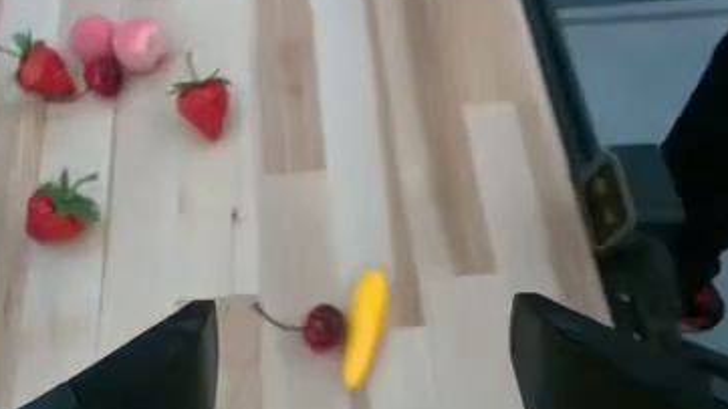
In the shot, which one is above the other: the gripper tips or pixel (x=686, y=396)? The gripper tips.
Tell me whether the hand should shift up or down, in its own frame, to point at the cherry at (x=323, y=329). Down.
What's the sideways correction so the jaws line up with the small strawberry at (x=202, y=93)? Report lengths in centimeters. 7.0 cm to the left.
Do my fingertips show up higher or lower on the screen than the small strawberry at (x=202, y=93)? Lower.
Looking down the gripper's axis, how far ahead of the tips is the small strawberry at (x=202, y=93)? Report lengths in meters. About 0.295 m.
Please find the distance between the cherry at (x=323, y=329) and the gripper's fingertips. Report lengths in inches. About 8.9 in.
